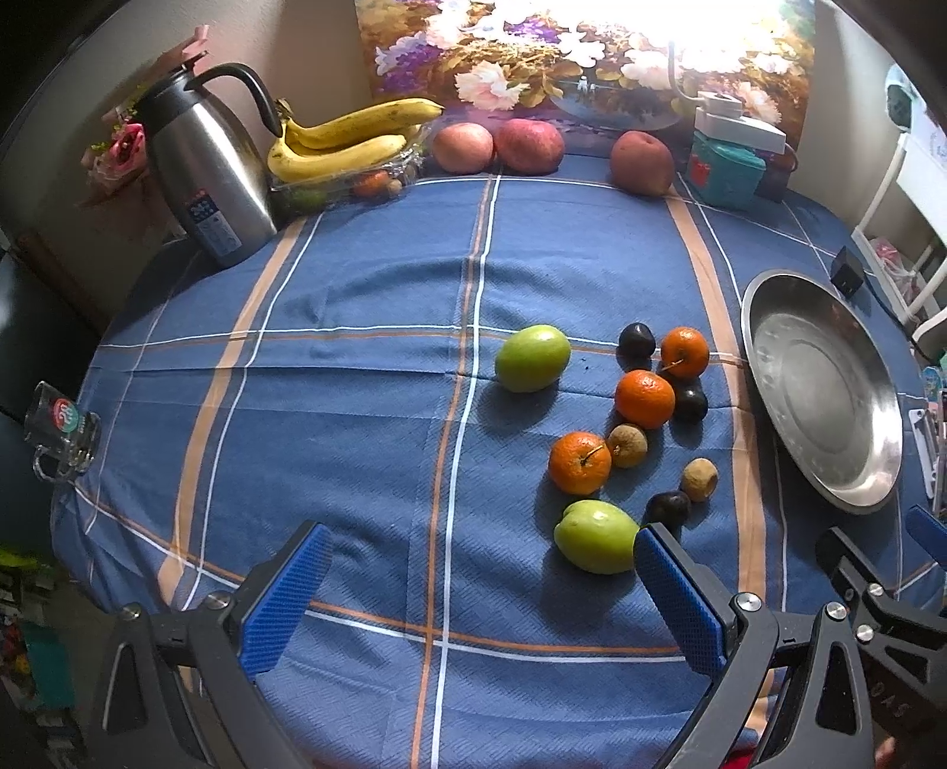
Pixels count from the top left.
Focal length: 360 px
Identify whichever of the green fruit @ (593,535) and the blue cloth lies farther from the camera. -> The blue cloth is the more distant one.
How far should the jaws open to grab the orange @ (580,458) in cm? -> Somewhere near 3.6 cm.
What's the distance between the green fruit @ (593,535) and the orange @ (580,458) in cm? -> 4.4 cm or so.
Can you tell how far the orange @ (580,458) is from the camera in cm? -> That's 19.5 cm.
